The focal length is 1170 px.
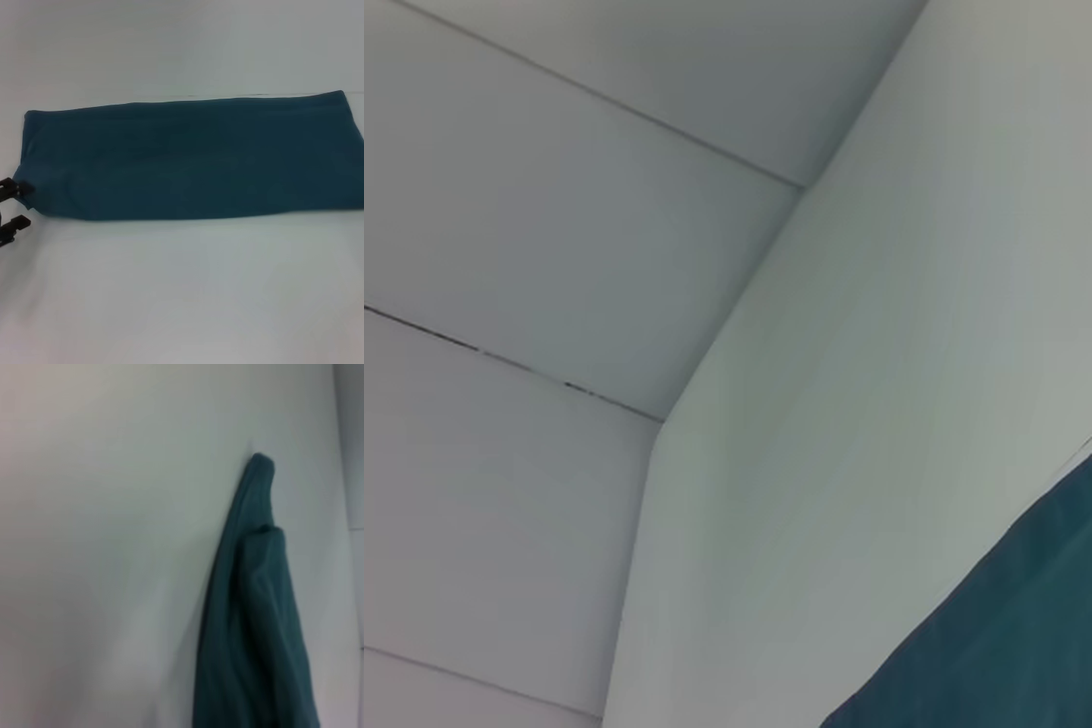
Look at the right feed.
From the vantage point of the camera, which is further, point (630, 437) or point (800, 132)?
point (630, 437)

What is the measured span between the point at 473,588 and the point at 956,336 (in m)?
0.649

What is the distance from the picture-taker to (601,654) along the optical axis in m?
1.144

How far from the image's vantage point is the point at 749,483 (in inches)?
36.82

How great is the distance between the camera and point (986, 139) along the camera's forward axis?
730mm

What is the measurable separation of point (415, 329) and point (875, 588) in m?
0.784

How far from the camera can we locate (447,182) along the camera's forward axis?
1.142 m

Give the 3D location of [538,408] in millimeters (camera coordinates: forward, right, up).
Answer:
(1287, -207, -49)

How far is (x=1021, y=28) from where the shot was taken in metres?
0.747

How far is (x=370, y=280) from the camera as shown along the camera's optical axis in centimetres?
123.7

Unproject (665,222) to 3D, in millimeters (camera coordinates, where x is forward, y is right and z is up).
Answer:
(1149, -60, 138)

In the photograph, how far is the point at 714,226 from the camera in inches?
45.15

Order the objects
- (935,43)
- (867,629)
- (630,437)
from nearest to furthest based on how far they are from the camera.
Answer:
1. (867,629)
2. (935,43)
3. (630,437)

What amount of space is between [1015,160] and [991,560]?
10.13 inches

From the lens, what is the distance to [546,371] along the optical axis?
130.6 cm

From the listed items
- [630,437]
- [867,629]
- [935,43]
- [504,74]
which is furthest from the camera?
[630,437]

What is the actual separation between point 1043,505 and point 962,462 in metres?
0.091

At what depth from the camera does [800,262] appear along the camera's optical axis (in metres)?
1.043

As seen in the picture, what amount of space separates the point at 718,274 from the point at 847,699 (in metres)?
0.644

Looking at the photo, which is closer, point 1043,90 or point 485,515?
point 1043,90

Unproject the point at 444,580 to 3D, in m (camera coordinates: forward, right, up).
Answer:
(1.127, -0.270, -0.206)

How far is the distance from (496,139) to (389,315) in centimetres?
26.9

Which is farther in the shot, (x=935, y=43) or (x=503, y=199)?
(x=503, y=199)
